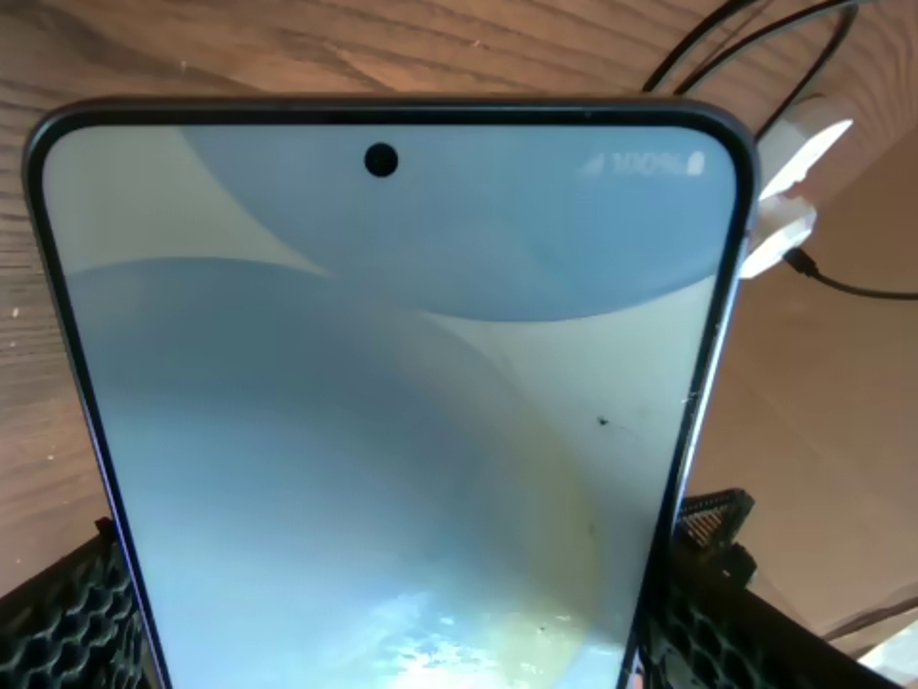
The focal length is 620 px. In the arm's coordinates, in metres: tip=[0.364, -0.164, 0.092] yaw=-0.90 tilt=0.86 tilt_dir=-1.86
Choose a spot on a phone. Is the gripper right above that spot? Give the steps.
Phone: at (394, 289)
Going straight down, the gripper lands at: (393, 565)
Gap right in the picture ≈ 0.014 m
Gap up in the picture ≈ 0.043 m
Picture right, in the arm's axes = (cos(yaw), sin(yaw)) = (cos(-0.90), sin(-0.90)) = (0.622, -0.783)
Picture up, in the arm's axes = (-sin(yaw), cos(yaw)) = (0.783, 0.622)
Move = gap right · picture right + gap up · picture up = 0.014 · (0.622, -0.783) + 0.043 · (0.783, 0.622) = (0.042, 0.016) m
New position = tip + move = (0.364, -0.164) + (0.042, 0.016) = (0.406, -0.148) m
Length of the move = √(0.042² + 0.016²) = 0.045 m
Lined up (within 0.02 m)? 0.045 ≥ 0.02, so no
